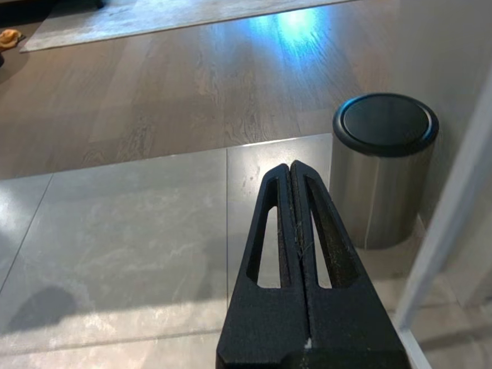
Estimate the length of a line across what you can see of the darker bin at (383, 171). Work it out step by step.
Physical size ≈ 20.2 cm
Edges: (331, 159), (425, 182)
Size in pixels = √((425 - 331)² + (182 - 159)²) = 97 px
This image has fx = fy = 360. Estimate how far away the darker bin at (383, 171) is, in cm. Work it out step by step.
Depth = focal length · physical size / size in pixels = 360 · 20.2 / 97 = 75.0 cm
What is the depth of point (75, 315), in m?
0.865
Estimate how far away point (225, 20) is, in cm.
182.2
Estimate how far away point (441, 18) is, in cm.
70.1
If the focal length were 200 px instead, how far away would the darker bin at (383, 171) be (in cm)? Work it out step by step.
Depth = focal length · physical size / size in pixels = 200 · 20.2 / 97 = 41.6 cm
